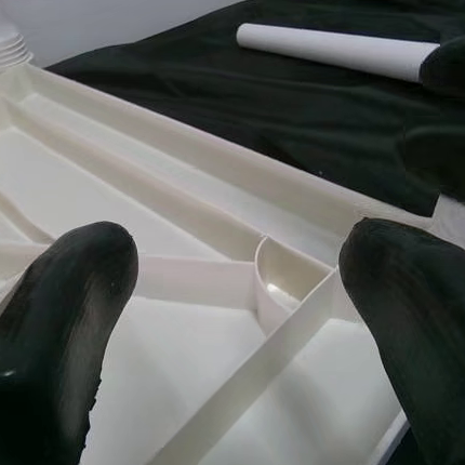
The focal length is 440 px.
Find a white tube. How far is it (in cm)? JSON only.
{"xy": [390, 57], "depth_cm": 39.6}
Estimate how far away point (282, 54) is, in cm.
47.7
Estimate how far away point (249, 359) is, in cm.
17.0
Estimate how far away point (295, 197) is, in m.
0.255
